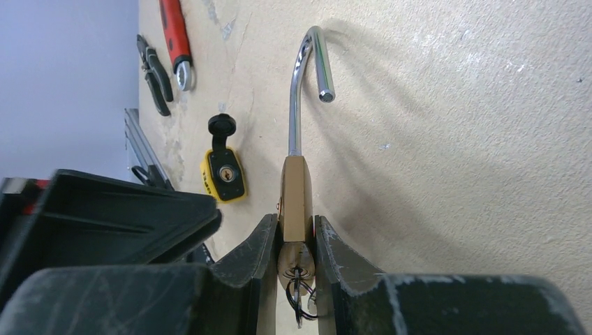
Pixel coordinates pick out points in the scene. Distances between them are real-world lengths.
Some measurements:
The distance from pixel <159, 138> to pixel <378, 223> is 42.7 cm.
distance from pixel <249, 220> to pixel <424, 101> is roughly 19.0 cm
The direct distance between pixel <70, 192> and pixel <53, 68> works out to 51.9 cm.
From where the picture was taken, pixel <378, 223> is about 16.2 cm away.
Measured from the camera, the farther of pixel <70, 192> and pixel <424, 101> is pixel <70, 192>.
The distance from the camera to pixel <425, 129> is 13.5 cm.
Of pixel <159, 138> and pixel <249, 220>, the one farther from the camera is pixel <159, 138>.
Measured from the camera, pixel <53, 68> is 52.3 cm away.
